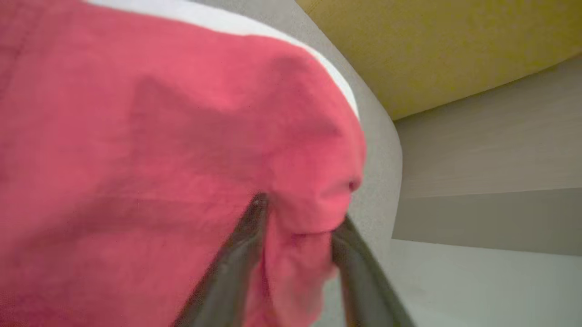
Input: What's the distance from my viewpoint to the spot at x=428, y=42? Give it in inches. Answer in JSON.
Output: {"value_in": 11.7}
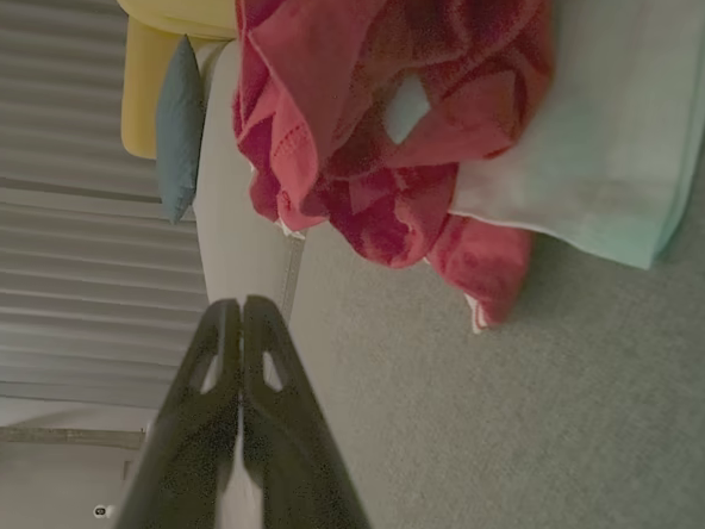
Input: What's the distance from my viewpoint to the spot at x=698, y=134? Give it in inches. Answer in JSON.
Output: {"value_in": 5.9}
